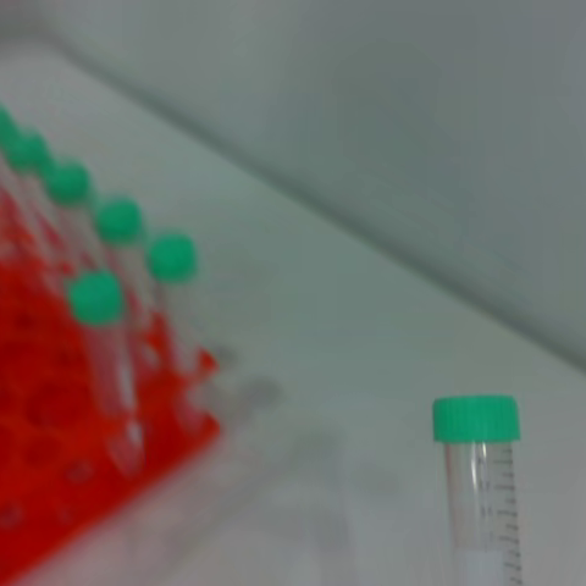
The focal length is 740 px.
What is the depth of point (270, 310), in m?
0.480
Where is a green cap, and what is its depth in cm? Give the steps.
Location: (95, 298)
Endpoints: (90, 272), (101, 325)
Span in pixels = √((101 − 90)² + (325 − 272)²) = 54 px
Actual span ≈ 2.1 cm
Distance from the camera = focal length × actual span / span in pixels = 740 × 2.1 / 54 = 28.8 cm
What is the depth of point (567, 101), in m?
0.398
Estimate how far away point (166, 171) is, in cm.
59.9
